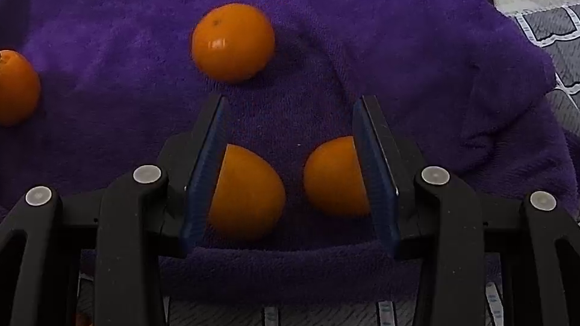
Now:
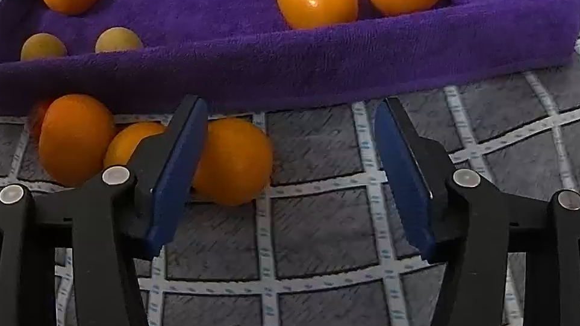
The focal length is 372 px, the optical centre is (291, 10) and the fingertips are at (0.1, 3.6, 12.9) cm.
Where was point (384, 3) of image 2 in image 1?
[323, 199]
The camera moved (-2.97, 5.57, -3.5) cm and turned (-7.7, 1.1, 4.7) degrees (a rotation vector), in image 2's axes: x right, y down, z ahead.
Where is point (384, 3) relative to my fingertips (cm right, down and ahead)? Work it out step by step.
In image 1: (323, 199)
Lens distortion: too large to triangulate
Depth by eye: about 16.6 cm
Right of the camera = (x - centre x) * depth / focal length = (384 - 291) * 16.6 / 372 = 4.2 cm
Down from the camera = (y - centre y) * depth / focal length = (3 - 10) * 16.6 / 372 = -0.3 cm
Offset = (right, down, depth) - fingertips = (4.2, -0.3, 16.6) - (0.1, 3.6, 12.9) = (4.1, -3.9, 3.7) cm
Between the fingers? no
